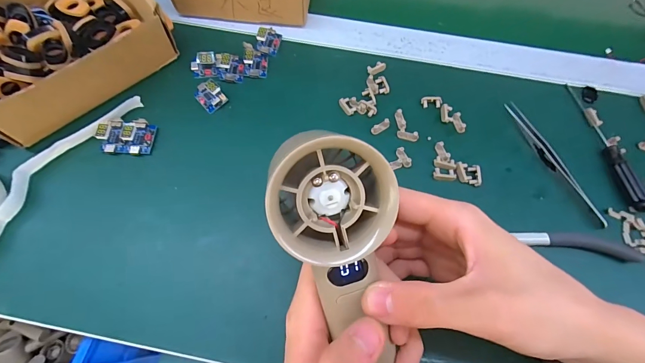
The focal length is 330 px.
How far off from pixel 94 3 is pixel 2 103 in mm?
159

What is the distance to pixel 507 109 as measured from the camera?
0.315 metres

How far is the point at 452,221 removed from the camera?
180 millimetres

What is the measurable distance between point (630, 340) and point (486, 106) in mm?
215

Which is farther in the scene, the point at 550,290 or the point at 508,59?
the point at 508,59

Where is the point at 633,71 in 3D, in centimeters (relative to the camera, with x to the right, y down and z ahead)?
(31.3, -11.1, 33.4)

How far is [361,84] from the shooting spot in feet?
1.074

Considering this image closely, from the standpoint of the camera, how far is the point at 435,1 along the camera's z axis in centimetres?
133.5

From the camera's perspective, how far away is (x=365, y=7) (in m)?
1.392

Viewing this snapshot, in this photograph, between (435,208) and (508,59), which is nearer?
(435,208)

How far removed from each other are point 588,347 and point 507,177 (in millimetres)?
166

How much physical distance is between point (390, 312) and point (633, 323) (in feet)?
0.385

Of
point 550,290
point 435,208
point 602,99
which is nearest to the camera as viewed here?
point 550,290

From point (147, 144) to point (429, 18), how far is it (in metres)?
1.394

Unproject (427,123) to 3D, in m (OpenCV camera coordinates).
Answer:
(0.099, -0.055, 0.313)

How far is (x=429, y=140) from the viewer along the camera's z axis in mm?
305

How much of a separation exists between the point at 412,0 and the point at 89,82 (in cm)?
137.7

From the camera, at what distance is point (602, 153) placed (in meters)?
0.298

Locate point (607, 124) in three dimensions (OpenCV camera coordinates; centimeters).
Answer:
(26.2, -5.3, 30.7)

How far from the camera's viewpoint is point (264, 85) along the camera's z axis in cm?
33.0

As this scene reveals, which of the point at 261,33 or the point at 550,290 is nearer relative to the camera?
the point at 550,290

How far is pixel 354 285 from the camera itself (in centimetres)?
16.6

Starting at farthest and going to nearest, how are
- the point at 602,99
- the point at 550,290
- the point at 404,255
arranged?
the point at 602,99
the point at 404,255
the point at 550,290
